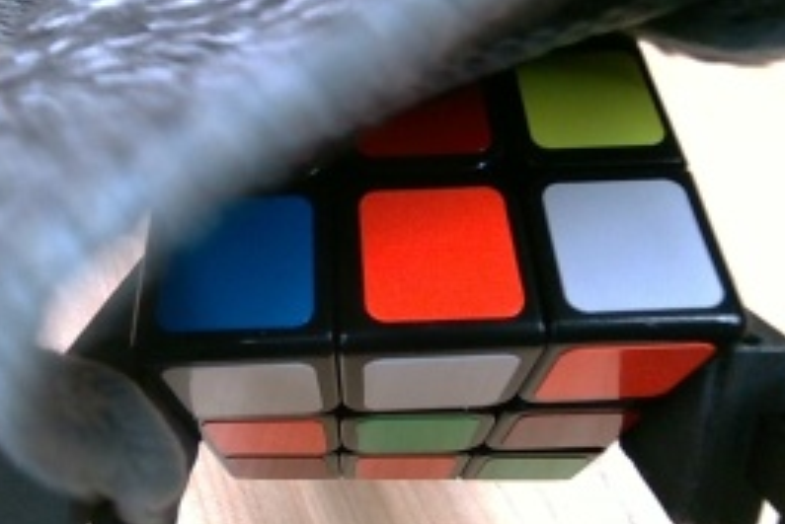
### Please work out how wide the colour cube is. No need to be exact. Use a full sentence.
The colour cube measures 0.06 m across.

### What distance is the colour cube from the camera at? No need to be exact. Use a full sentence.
The colour cube sits 0.07 m from the camera.

